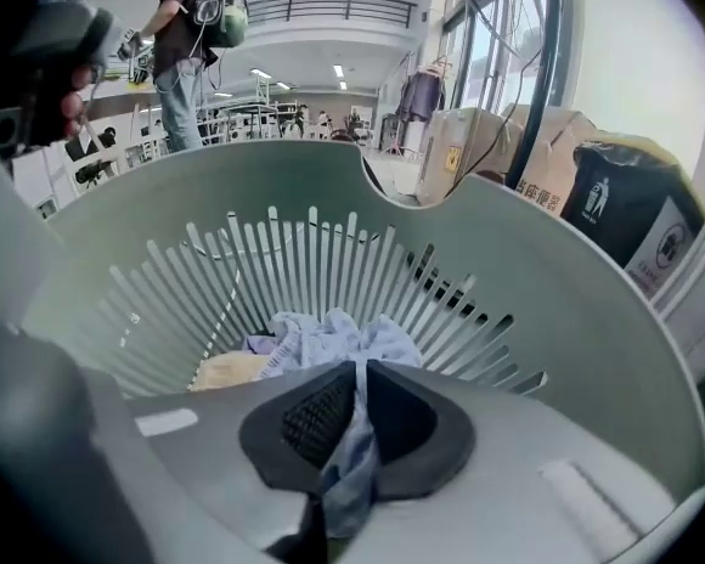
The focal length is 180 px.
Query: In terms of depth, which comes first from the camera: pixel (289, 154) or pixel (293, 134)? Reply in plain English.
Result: Pixel (289, 154), by the look of it.
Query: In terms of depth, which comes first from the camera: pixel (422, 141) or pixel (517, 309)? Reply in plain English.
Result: Pixel (517, 309), by the look of it.
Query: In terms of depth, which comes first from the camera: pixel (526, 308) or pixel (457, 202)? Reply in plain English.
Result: Pixel (526, 308), by the look of it.
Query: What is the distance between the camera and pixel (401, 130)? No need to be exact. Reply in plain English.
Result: The depth is 250 cm.
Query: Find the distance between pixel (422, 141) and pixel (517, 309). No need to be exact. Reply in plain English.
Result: It comes to 365 cm.
